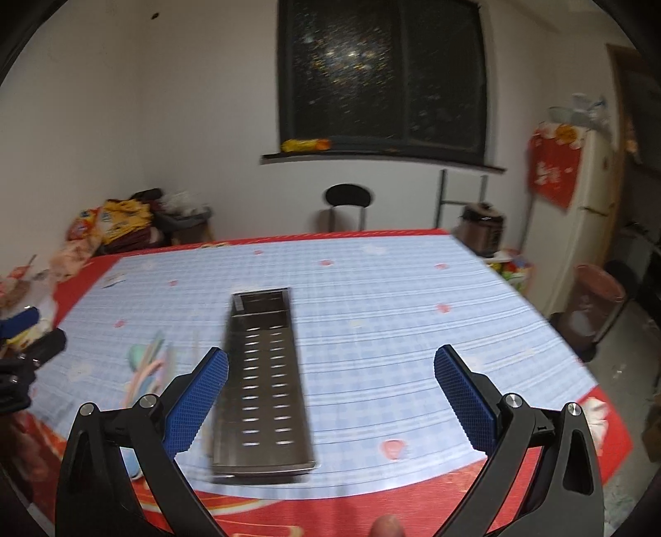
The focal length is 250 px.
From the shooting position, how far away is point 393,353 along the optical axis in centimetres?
33.3

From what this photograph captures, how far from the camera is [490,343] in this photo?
0.330 meters

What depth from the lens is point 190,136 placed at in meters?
1.104

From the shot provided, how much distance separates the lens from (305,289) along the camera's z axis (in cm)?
47.8

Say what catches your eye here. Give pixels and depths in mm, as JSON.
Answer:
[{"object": "long perforated stainless steel tray", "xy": [265, 380], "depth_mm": 297}]

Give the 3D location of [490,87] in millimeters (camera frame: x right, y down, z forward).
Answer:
(1119, -1292, 1120)

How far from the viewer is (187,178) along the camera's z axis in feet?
3.957

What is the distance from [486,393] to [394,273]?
1.529 feet

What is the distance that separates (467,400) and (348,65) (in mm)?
1617

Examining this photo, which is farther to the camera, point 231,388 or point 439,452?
point 231,388

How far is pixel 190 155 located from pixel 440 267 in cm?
135.8

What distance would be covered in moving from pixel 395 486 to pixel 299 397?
13.7 cm

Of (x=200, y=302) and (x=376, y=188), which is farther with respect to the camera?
(x=376, y=188)

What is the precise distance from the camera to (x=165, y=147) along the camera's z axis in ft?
3.601

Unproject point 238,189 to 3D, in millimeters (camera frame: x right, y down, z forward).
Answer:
(-497, -470, 1292)

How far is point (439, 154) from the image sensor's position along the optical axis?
1395 mm

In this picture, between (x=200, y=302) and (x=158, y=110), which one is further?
(x=158, y=110)

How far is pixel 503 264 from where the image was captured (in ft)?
4.619
